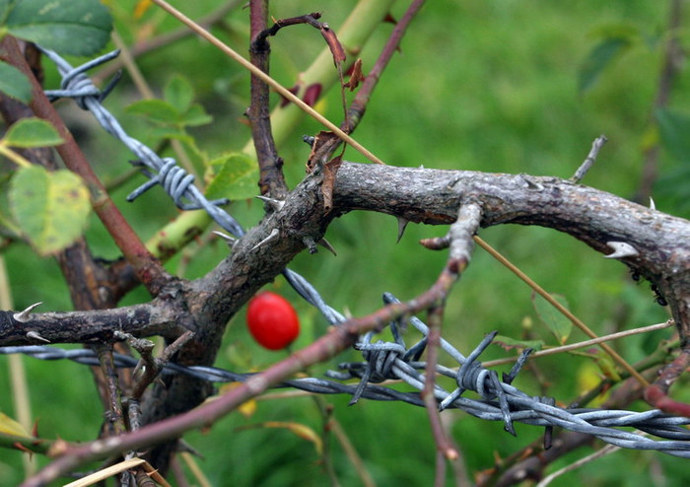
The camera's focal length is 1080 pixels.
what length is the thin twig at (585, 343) about 0.05 metres
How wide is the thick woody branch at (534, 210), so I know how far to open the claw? about 0.01 metres
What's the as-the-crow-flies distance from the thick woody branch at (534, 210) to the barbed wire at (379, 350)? about 0.06 metres
